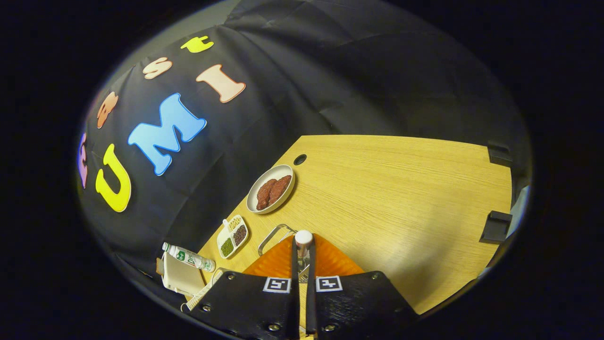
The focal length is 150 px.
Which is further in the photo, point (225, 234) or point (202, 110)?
point (202, 110)

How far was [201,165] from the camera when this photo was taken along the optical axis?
58.9 centimetres

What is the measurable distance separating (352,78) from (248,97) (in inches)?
20.89

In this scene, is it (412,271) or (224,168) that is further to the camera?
(224,168)

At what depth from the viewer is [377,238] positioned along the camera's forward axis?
20.1cm

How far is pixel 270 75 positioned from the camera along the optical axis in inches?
27.14

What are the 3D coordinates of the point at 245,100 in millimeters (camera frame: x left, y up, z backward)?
(316, 454, -674)

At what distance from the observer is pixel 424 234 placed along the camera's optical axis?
0.511ft

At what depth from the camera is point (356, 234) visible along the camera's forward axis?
9.01 inches

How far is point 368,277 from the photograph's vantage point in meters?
0.065

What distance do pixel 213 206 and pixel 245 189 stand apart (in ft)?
0.622

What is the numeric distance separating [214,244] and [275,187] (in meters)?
0.366

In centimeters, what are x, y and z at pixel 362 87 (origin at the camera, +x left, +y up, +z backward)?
(-24.8, 44.9, -54.5)

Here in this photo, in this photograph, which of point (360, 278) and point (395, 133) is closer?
point (360, 278)

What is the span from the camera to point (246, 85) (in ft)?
2.158

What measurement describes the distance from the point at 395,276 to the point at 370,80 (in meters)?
0.724

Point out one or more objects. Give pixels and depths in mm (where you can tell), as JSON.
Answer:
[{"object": "white oval dish", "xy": [271, 189], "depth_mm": 443}, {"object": "white bottle", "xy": [188, 257]}, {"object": "spoon", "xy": [303, 237]}, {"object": "orange ribbed plate", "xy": [278, 262], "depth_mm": 94}]

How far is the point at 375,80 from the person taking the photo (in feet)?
1.549
